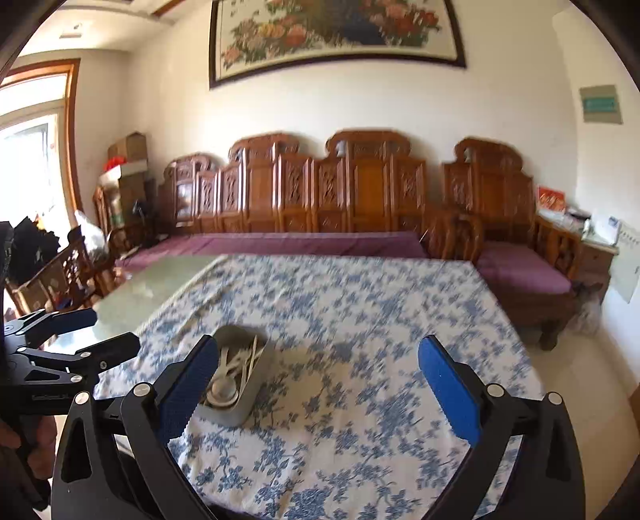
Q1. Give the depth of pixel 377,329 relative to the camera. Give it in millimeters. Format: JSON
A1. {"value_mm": 533}

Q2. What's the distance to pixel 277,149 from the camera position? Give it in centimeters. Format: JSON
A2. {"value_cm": 146.7}

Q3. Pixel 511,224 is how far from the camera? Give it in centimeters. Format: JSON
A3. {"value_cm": 120.5}

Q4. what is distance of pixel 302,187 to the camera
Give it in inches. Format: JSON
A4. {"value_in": 59.1}

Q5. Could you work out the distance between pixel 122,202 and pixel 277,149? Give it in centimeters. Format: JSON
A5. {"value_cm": 137.0}

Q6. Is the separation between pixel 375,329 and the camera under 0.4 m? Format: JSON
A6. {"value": false}

